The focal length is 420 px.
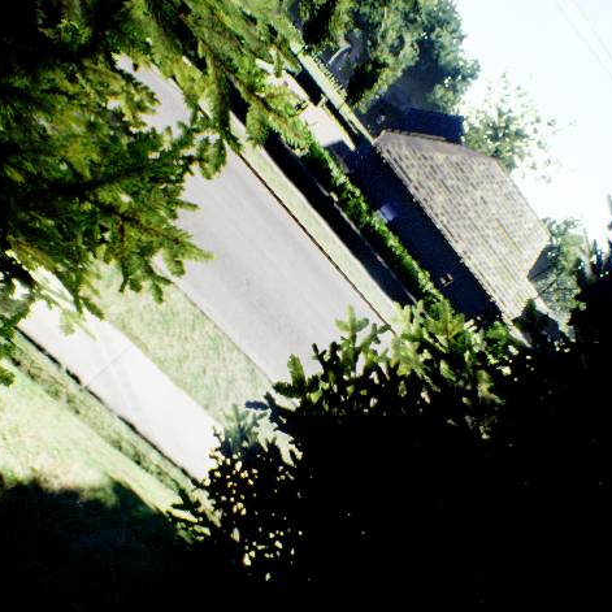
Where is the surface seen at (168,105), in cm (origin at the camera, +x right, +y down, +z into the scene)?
(-424, -612, 1347)

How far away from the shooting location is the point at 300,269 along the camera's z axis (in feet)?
45.1

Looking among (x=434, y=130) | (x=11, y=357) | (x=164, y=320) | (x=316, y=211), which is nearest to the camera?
(x=11, y=357)

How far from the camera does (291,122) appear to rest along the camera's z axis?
2.85 metres

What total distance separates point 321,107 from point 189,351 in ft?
136

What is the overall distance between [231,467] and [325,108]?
161 feet

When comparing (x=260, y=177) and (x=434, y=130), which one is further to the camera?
(x=434, y=130)

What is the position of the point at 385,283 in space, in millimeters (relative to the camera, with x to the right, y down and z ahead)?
(3835, -1016, 20203)

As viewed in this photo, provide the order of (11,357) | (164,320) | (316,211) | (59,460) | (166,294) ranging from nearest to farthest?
(59,460) → (11,357) → (164,320) → (166,294) → (316,211)

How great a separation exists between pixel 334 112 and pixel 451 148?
19.8 metres

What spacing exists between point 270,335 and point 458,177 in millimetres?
17490

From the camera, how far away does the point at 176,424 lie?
238 inches

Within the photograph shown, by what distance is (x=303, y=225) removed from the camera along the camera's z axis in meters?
16.4

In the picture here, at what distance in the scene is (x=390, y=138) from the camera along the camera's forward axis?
31560 millimetres

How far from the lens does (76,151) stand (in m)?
1.73

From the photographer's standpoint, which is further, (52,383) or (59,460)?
(52,383)

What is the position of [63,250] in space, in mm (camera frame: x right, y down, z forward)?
(-992, -223, 1732)

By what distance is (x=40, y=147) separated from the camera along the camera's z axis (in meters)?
1.71

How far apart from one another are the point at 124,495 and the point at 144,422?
73.9 inches

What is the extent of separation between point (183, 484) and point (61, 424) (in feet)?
6.23

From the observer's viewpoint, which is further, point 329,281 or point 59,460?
point 329,281

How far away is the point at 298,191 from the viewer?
18.7m

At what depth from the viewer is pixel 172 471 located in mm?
5492
